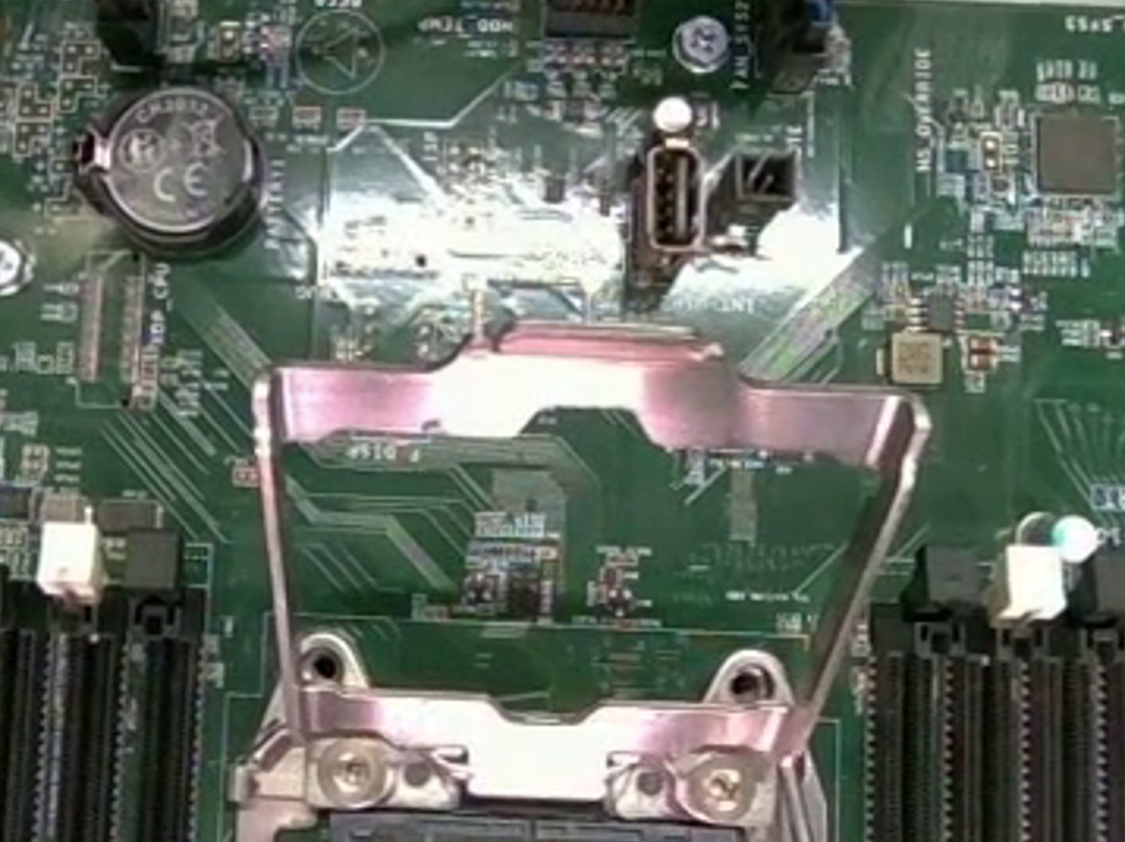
Set the gripper width for the chip at pixel (1076, 142): how wide is it?
1.1 cm
What's the distance from my viewpoint to the green board at pixel (447, 146)?
17.1 cm
In this picture, how far from the camera is the chip at pixel (1076, 142)?
17.0 cm
